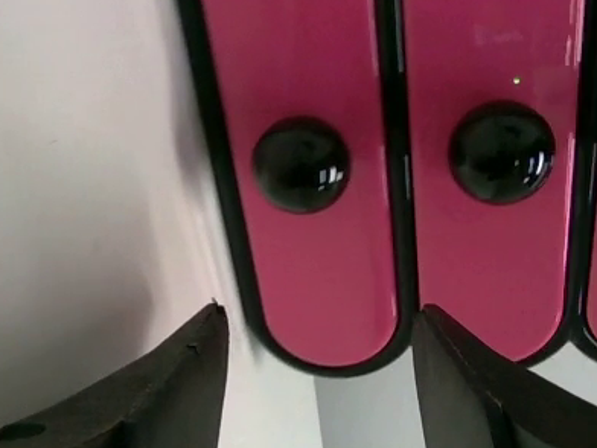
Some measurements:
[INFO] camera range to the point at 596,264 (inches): 7.7
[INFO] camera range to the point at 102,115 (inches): 5.3
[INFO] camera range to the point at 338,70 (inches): 7.1
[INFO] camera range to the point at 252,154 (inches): 7.2
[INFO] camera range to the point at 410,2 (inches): 6.6
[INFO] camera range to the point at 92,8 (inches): 5.2
